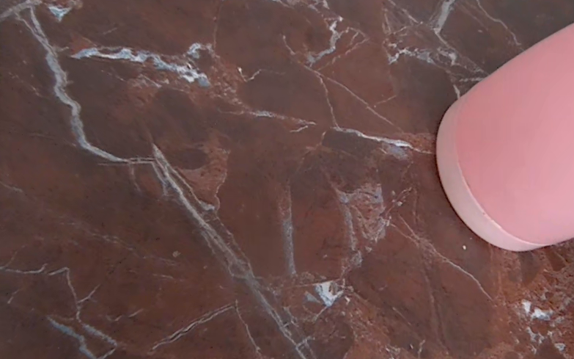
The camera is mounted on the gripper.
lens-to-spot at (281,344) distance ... 8 in
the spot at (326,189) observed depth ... 9 in
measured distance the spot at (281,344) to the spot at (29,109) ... 5 in
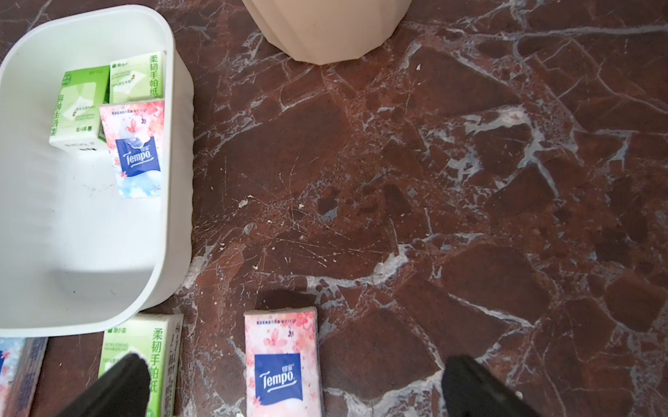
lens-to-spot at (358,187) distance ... 11 in
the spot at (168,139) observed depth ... 8 in
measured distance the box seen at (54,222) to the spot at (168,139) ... 6 in
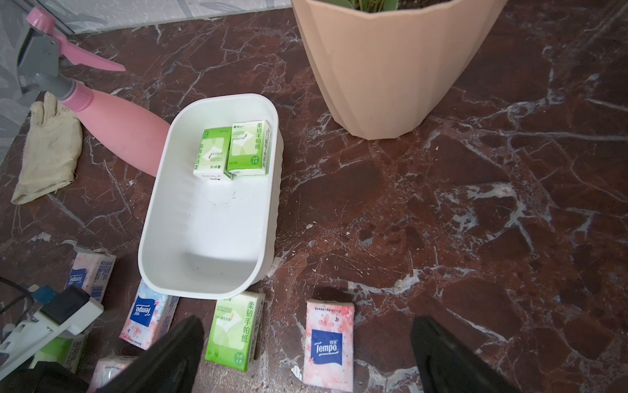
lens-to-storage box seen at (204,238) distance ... 13 in
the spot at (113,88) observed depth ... 19 in
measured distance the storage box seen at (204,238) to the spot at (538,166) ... 17 in
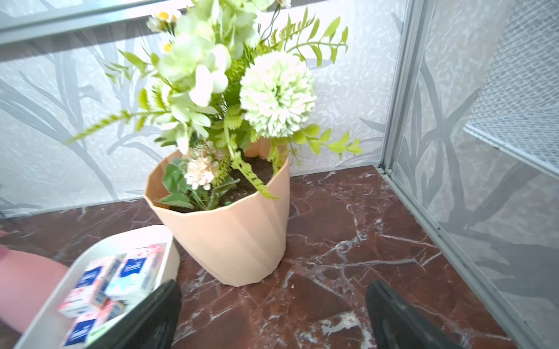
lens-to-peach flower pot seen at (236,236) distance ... 9 in
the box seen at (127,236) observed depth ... 14 in
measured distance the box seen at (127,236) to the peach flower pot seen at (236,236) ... 11 in
